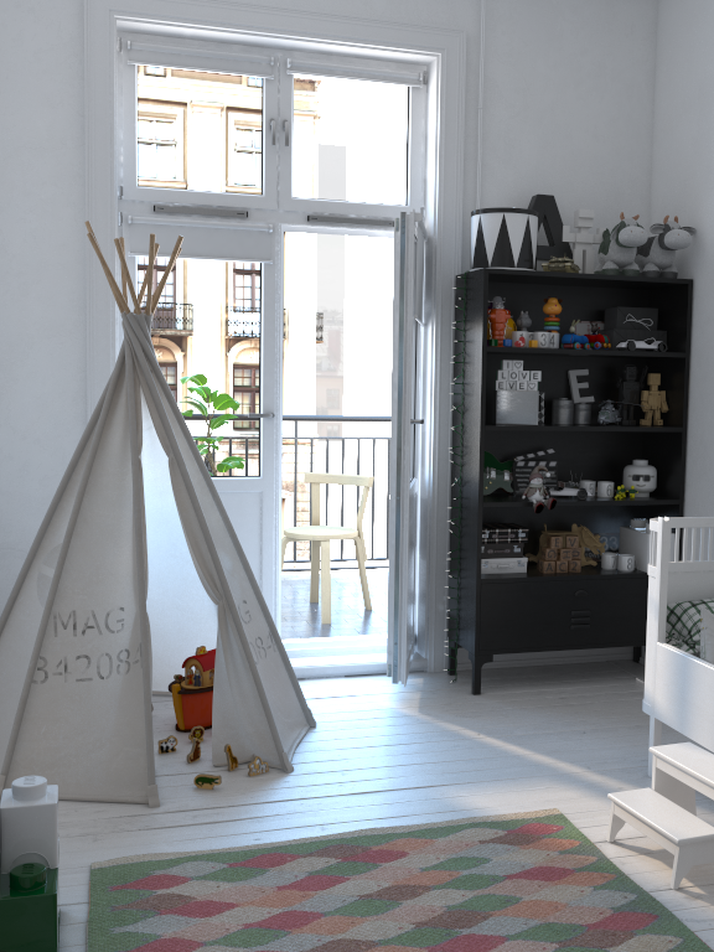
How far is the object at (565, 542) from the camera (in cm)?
468.6
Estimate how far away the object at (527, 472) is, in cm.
464.7
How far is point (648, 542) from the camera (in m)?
4.64
